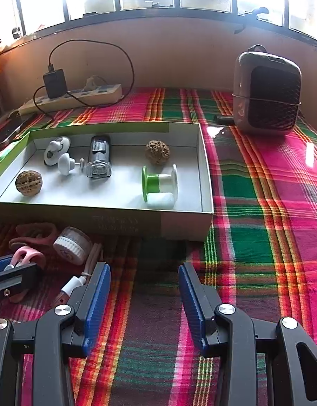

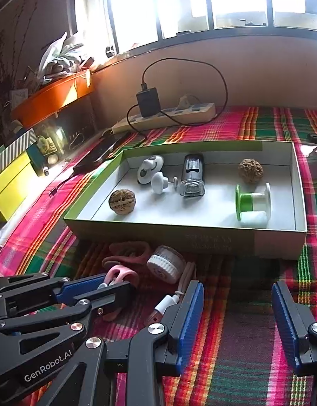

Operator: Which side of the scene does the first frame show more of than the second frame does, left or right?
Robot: Right.
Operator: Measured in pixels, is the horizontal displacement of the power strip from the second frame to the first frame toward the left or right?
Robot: Left.
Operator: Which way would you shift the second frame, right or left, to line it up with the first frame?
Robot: Left.
